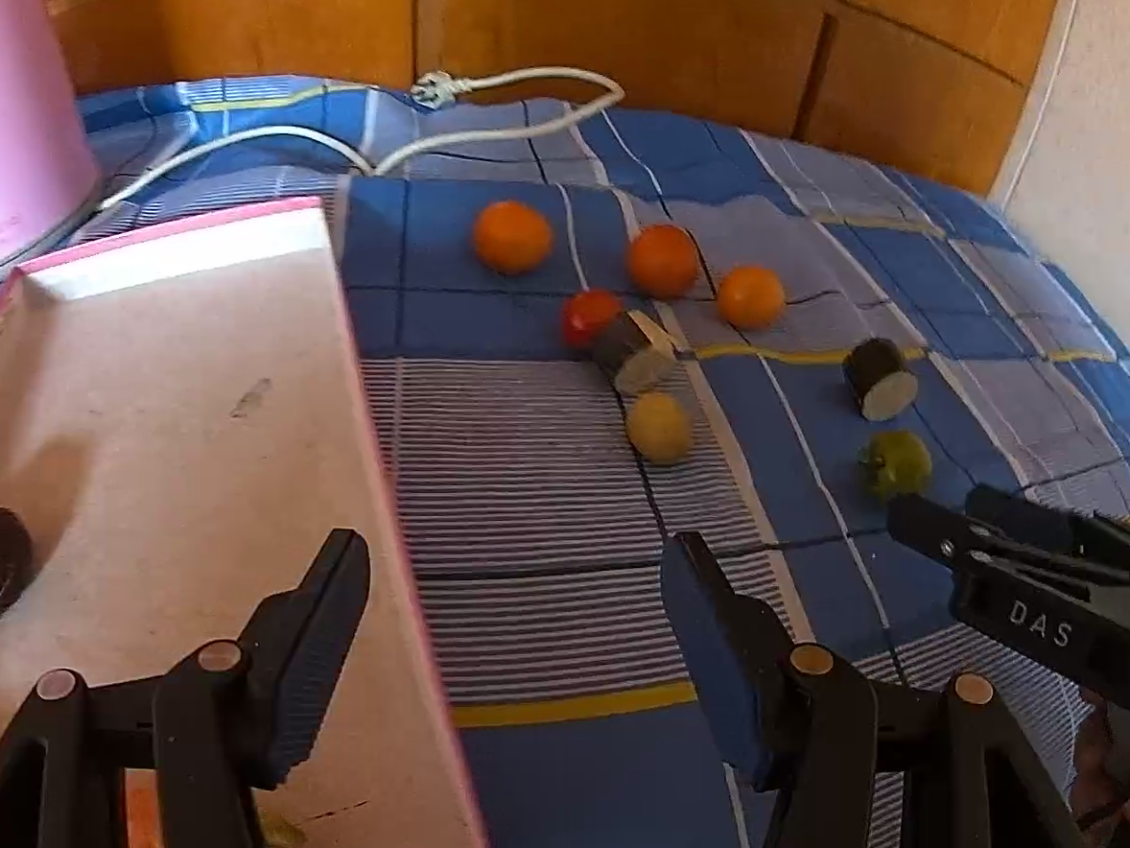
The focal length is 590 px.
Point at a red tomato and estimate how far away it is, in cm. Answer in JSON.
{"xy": [590, 311], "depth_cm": 25.6}
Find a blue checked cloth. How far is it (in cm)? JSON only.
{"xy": [622, 831], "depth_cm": 12.6}
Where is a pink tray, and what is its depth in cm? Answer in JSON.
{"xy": [158, 393], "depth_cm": 21.9}
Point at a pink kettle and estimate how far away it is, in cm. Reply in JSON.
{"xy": [25, 199], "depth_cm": 26.1}
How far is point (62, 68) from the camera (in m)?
0.263
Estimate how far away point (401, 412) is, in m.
0.232
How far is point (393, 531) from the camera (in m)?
0.157
